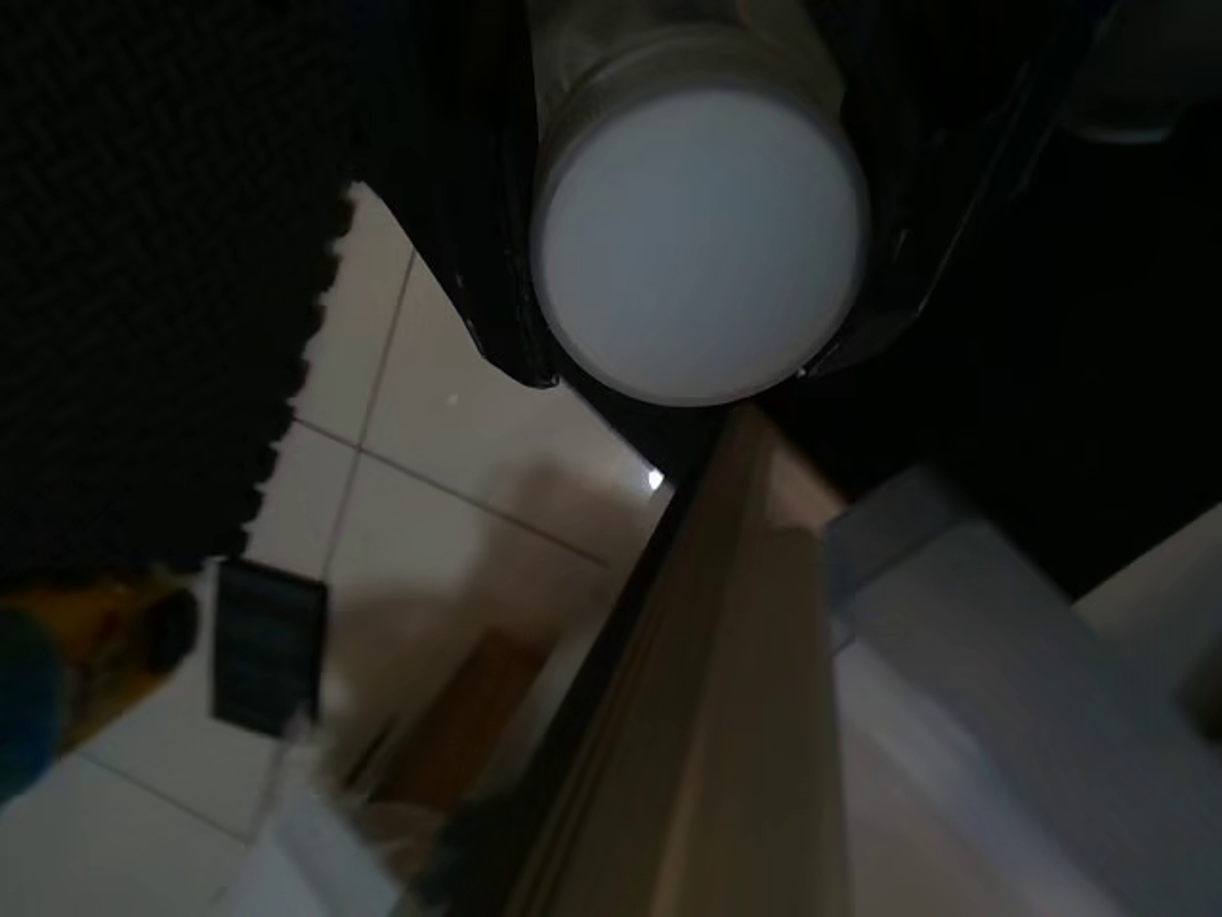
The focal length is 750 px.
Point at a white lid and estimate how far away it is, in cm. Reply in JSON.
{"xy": [701, 218], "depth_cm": 6.8}
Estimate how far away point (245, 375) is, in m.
0.76
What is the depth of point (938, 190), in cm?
7.2
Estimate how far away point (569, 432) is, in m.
0.76
